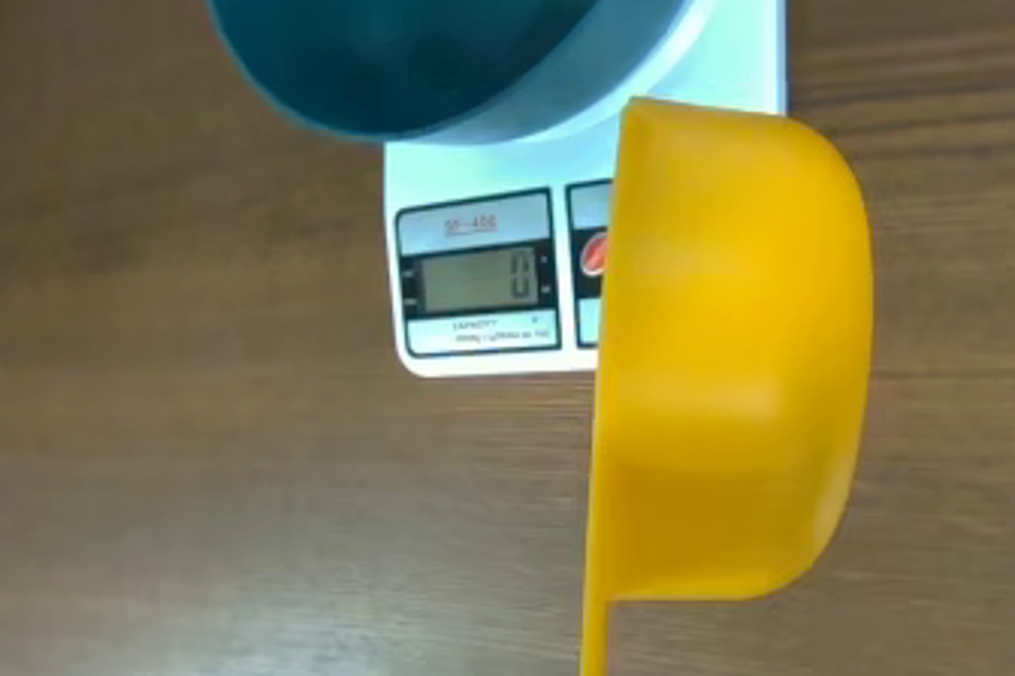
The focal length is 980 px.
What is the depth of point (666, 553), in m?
0.10
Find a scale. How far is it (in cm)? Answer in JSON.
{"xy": [493, 206], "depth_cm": 35.0}
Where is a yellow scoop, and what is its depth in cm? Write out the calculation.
Location: (735, 327)
Edge pixels: (594, 442), (853, 464)
Apparent size = sqrt((853 - 594)**2 + (464 - 442)**2) = 260 px
True size ~ 2.7 cm
Depth = focal length * true size / apparent size = 980 * 2.7 / 260 = 10.2 cm
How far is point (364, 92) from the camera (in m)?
0.32
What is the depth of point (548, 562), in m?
0.37
